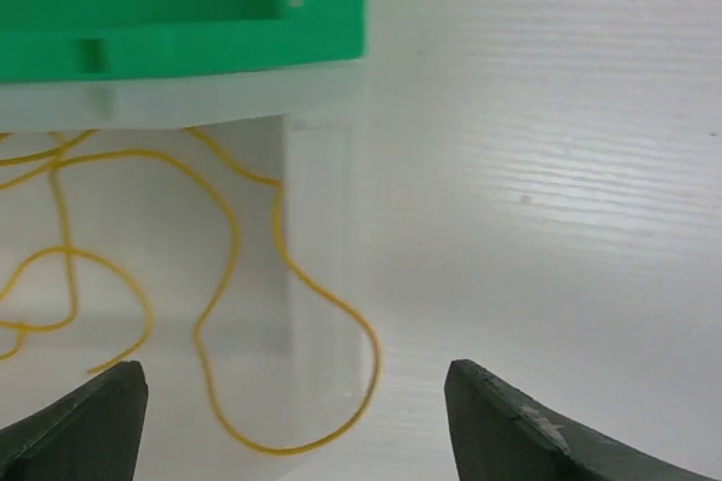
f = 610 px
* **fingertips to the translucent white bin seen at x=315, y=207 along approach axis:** 0.08 metres
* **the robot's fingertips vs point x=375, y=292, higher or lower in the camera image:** lower
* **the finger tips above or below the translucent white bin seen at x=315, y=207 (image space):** below
